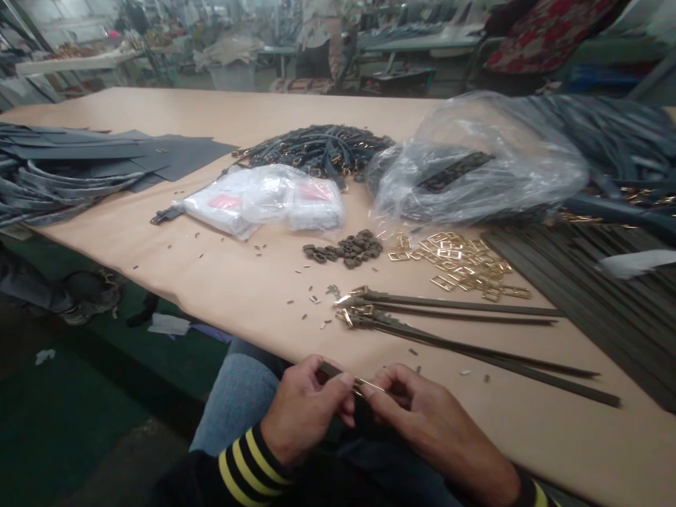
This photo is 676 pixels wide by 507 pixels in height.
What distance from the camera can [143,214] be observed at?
44.7cm

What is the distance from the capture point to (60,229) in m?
0.389

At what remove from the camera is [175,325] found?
0.946 m

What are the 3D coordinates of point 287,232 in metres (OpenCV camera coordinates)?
(-0.091, -0.050, 0.449)

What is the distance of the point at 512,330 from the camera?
1.256 feet

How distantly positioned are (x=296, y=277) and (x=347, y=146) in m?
0.432

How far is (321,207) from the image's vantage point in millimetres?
449

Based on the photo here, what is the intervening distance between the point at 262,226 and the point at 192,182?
1.013 ft

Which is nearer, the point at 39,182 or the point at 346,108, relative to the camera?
the point at 39,182

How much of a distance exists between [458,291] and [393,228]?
6.28 inches

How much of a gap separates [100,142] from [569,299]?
41.88 inches

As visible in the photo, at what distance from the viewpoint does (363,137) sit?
663 millimetres

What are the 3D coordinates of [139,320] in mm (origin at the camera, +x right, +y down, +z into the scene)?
(-933, 434, 978)

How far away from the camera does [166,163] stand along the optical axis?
1.920 feet

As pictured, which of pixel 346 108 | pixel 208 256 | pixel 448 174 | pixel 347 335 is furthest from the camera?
pixel 346 108

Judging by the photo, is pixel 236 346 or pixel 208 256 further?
pixel 208 256

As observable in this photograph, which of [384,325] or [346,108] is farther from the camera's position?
[346,108]

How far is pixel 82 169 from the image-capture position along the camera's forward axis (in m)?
0.467

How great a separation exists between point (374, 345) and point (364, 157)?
0.529 meters

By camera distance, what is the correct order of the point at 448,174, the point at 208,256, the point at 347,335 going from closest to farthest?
the point at 347,335, the point at 208,256, the point at 448,174

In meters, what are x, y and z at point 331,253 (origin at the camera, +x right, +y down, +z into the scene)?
(-0.014, 0.001, 0.426)

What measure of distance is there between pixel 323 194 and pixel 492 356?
381mm

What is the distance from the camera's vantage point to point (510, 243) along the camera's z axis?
1.618ft
